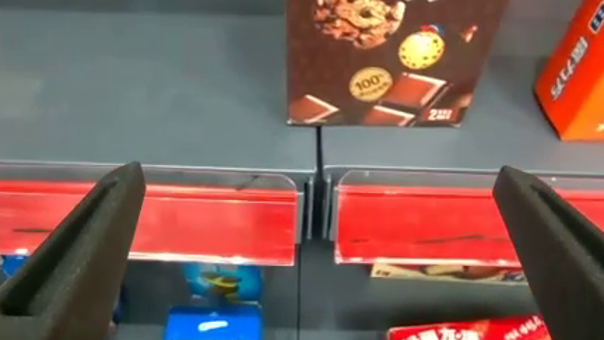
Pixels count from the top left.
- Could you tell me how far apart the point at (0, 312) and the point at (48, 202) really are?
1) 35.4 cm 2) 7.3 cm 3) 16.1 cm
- 3
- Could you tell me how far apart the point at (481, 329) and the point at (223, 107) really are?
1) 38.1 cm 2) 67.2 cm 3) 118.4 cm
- 1
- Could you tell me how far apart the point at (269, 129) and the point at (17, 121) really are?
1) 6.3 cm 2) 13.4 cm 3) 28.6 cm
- 2
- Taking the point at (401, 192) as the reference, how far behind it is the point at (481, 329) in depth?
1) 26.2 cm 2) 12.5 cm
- 1
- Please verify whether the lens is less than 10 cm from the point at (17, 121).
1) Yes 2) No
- 2
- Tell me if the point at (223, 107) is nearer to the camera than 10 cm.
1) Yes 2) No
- 2
